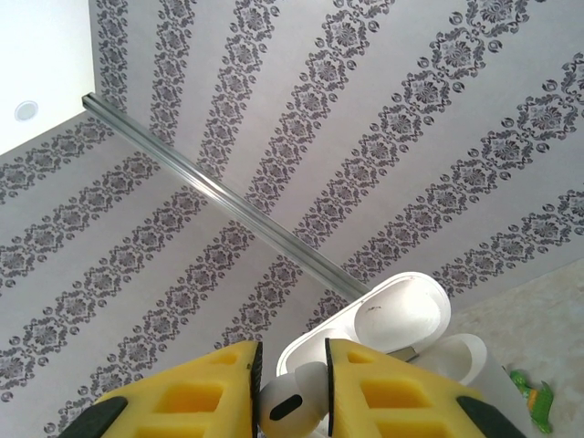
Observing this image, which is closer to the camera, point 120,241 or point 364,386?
point 364,386

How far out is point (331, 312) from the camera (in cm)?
80.1

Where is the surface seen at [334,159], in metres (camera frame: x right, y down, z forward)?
(0.075, -0.113, 0.637)

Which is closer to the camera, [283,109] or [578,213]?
[578,213]

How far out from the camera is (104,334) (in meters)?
0.620

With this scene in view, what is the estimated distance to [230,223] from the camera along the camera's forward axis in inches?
32.39

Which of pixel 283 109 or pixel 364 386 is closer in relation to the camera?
pixel 364 386

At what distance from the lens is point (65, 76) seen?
74.1cm

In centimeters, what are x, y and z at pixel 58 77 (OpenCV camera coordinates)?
(-47.8, -29.9, 72.7)

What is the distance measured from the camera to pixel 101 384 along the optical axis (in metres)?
0.582

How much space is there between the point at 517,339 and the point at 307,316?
0.390 m

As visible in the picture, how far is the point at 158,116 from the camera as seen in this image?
2.576 ft

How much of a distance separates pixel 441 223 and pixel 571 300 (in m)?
0.210

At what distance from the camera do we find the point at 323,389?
8.8 cm

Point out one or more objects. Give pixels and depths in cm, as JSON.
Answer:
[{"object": "white earbud", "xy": [294, 412], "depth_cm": 8.4}]

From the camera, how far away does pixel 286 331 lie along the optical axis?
0.743 metres

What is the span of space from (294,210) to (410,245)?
25.0 cm

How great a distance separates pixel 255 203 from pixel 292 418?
751 millimetres
